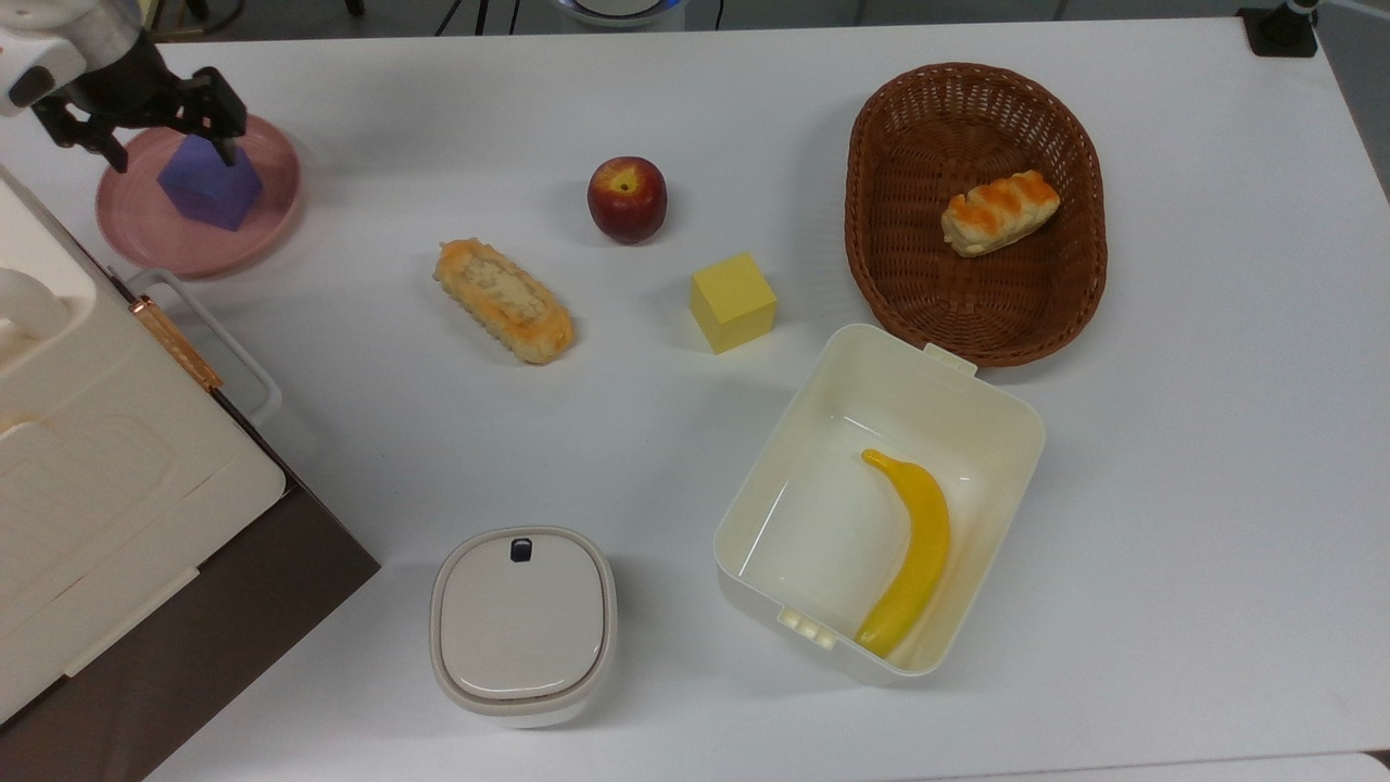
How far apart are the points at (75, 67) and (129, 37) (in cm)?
4.2
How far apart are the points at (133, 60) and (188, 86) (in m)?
0.059
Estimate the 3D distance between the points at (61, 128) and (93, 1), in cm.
17.9
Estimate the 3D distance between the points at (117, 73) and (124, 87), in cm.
1.3
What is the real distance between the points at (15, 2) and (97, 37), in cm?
5.1
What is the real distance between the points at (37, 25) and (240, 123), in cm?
17.9
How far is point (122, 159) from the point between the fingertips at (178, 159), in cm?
4.4
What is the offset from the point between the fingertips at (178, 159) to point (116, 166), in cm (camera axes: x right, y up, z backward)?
-4.4, -1.1, 1.8
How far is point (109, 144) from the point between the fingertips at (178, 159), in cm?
5.4
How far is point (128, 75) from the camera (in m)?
0.712
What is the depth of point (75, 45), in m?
0.658
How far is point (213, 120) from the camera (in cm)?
81.9
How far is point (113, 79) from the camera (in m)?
0.707
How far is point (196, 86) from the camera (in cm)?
76.6
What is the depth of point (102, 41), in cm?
66.9
